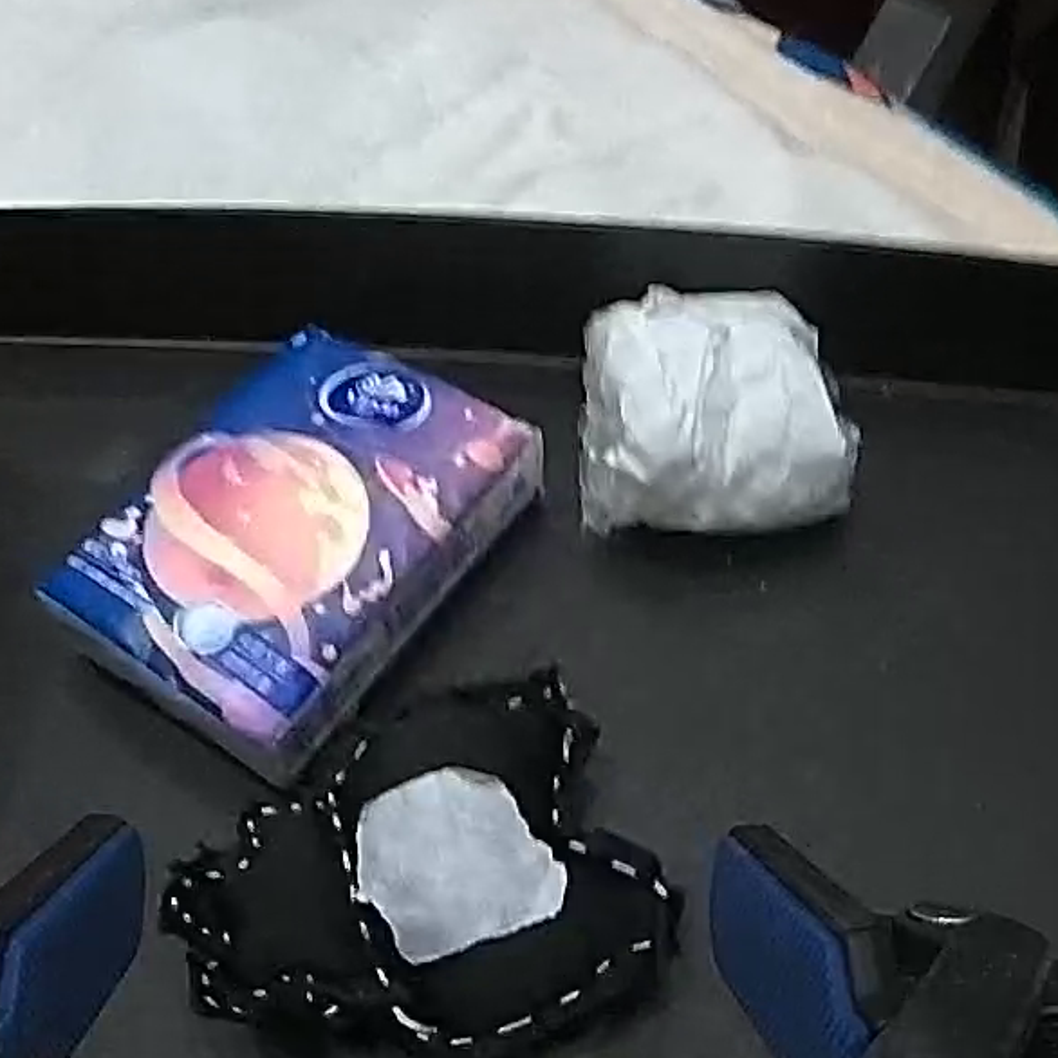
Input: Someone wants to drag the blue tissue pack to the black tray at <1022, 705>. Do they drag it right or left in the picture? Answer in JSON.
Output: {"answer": "right"}
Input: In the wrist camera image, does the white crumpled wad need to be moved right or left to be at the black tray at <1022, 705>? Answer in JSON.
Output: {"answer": "right"}
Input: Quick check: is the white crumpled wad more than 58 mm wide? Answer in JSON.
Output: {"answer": false}
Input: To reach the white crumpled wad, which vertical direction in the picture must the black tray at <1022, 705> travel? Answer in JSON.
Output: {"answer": "up"}
